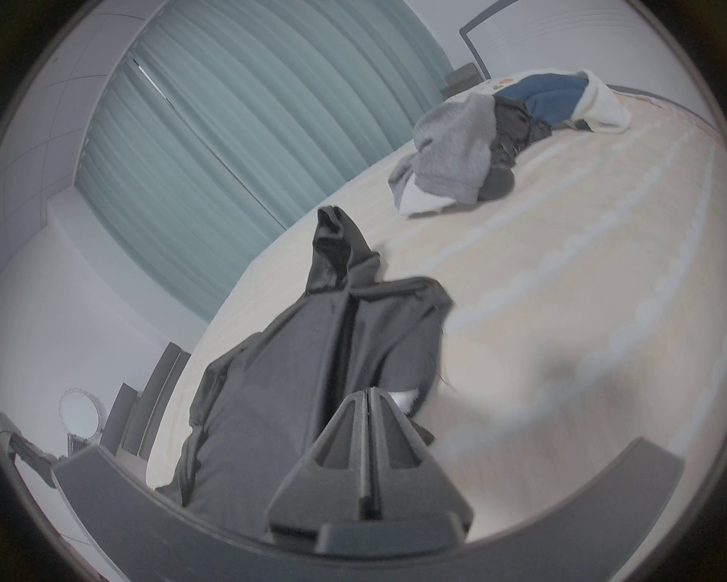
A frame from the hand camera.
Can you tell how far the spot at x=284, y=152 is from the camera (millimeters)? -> 1100
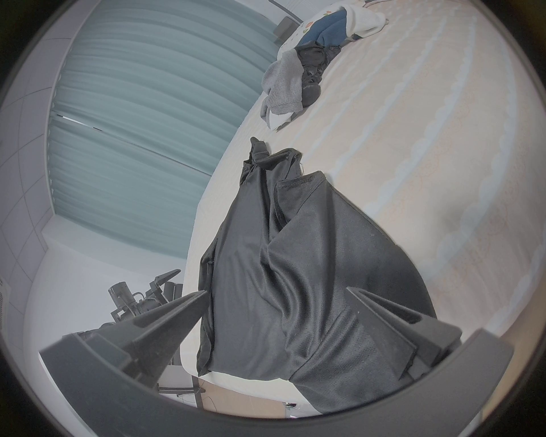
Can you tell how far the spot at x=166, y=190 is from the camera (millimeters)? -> 1502
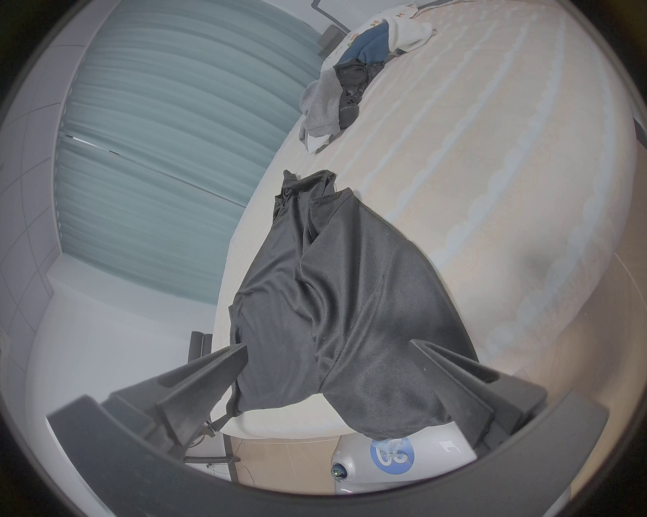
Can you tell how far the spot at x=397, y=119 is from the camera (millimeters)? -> 213
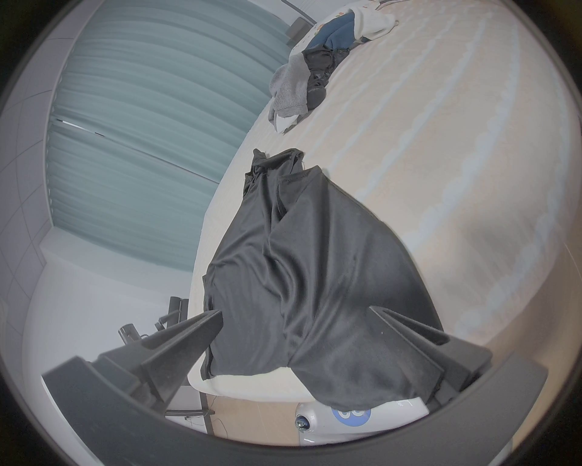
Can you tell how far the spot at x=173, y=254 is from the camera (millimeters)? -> 1981
